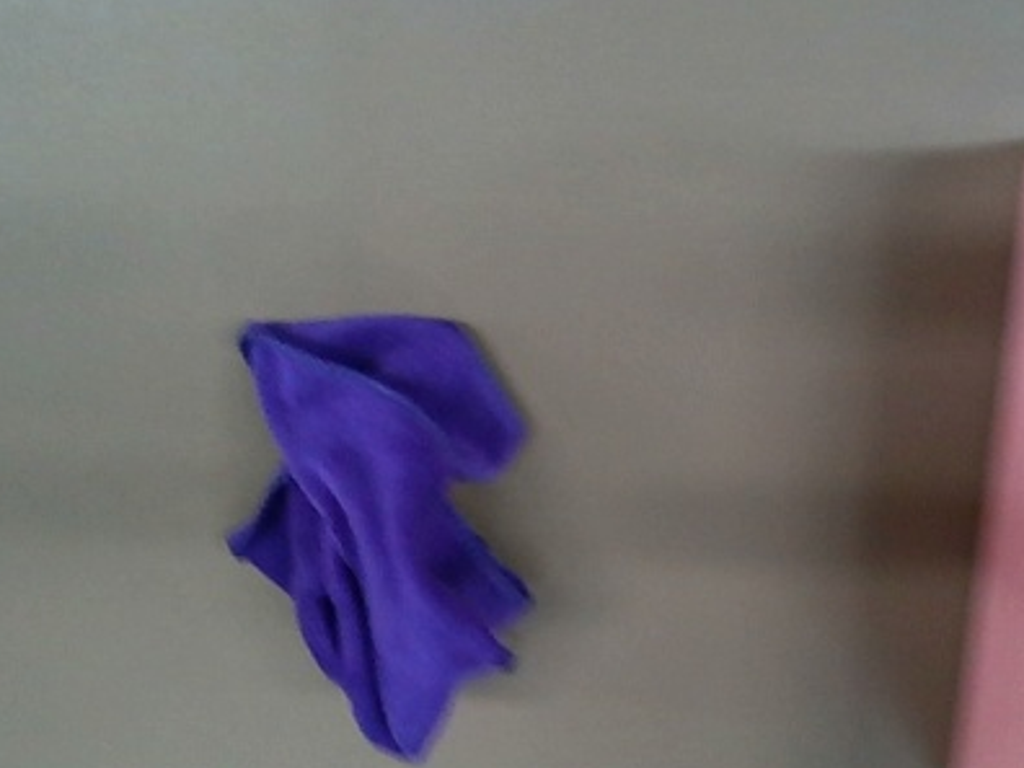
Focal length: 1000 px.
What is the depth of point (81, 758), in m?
0.462
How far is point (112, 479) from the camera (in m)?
0.408
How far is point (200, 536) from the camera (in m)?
0.417
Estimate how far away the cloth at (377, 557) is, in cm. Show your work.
Physical span ≈ 16.3 cm
Opposite edges: (374, 316), (381, 748)
Apparent span = sqrt((381 - 374)^2 + (748 - 316)^2) = 432 px
Distance from the camera = focal length * physical span / apparent span = 1000 * 16.3 / 432 = 37.7 cm
